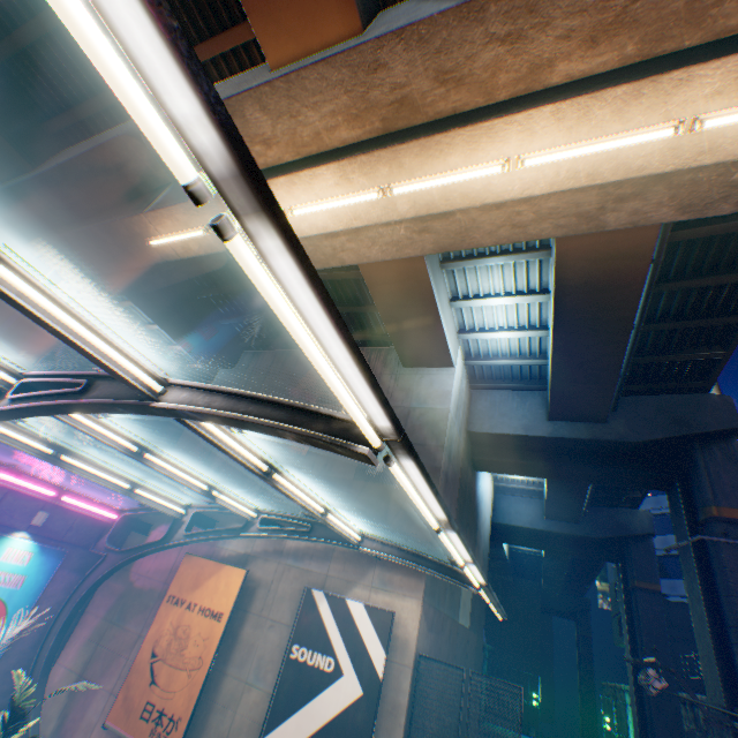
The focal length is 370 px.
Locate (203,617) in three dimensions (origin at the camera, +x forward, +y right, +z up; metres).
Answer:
(10.84, -4.86, -7.30)

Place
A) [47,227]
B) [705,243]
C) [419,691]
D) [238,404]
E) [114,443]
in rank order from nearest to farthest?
[238,404], [114,443], [419,691], [705,243], [47,227]

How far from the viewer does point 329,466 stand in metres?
13.5

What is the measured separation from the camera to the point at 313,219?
28.4ft

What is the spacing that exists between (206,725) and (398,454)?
39.0 feet

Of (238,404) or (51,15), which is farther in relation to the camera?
(51,15)

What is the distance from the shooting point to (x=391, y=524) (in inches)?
453

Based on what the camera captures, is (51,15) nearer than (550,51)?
No

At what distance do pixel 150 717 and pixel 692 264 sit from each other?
761 inches

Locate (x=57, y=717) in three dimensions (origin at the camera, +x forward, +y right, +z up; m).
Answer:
(11.38, -9.62, -10.75)

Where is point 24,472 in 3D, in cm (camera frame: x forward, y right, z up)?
(1173, -1095, -328)

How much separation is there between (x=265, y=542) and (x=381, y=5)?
1473 cm

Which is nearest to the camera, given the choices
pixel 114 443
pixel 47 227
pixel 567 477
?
pixel 114 443

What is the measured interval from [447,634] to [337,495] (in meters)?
6.27

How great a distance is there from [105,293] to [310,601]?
44.8ft

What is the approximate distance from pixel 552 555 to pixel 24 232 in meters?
40.9

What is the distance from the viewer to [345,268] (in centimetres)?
1372

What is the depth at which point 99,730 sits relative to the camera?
10.8 meters

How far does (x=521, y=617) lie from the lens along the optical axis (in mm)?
48500

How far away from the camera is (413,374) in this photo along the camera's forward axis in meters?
14.8

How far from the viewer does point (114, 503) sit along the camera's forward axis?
1423 cm

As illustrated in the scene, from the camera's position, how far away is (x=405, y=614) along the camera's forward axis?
993cm
